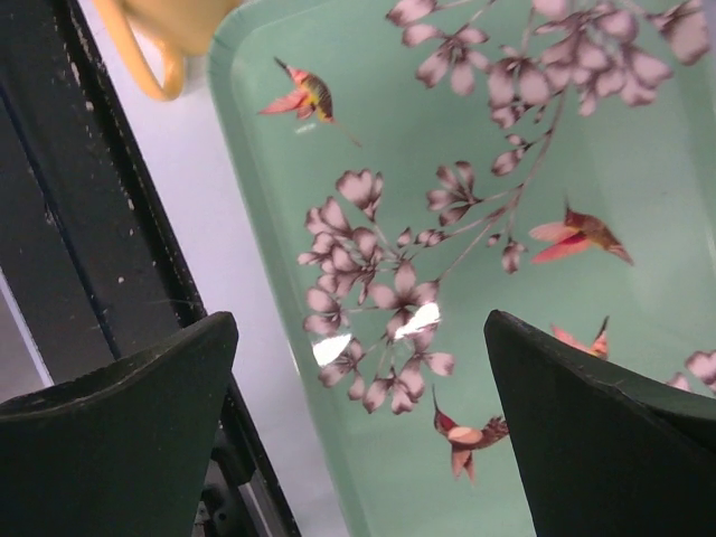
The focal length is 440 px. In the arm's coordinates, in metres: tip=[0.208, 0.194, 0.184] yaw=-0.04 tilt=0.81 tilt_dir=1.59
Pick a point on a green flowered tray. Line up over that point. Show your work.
Green flowered tray: pixel (449, 161)
Spot straight below the gripper: (377, 275)
Offset right in the image ≈ 0.050 m
Offset up in the image ≈ 0.079 m
Image right, in the arm's axes = (cos(yaw), sin(yaw)) = (cos(-0.04), sin(-0.04)) = (0.999, -0.040)
Image up, in the arm's axes = (-sin(yaw), cos(yaw)) = (0.040, 0.999)
Move = offset right × image right + offset up × image up = 0.050 × (0.999, -0.040) + 0.079 × (0.040, 0.999) = (0.053, 0.077) m
Goal = tip + move = (0.208, 0.194) + (0.053, 0.077) = (0.261, 0.271) m
Length of the move = √(0.053² + 0.077²) = 0.093 m
Already lined up (within 0.02 m)? 0.093 ≥ 0.02, so no
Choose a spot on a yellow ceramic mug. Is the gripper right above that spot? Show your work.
Yellow ceramic mug: pixel (180, 27)
Spot straight below the gripper: (377, 275)
Offset right in the image ≈ -0.118 m
Offset up in the image ≈ 0.159 m
Image right, in the arm's axes = (cos(yaw), sin(yaw)) = (cos(-0.04), sin(-0.04)) = (0.999, -0.040)
Image up, in the arm's axes = (-sin(yaw), cos(yaw)) = (0.040, 0.999)
Move = offset right × image right + offset up × image up = -0.118 × (0.999, -0.040) + 0.159 × (0.040, 0.999) = (-0.112, 0.164) m
Goal = tip + move = (0.208, 0.194) + (-0.112, 0.164) = (0.096, 0.358) m
Length of the move = √((-0.112)² + 0.164²) = 0.199 m
Lined up (within 0.02 m)? 0.199 ≥ 0.02, so no
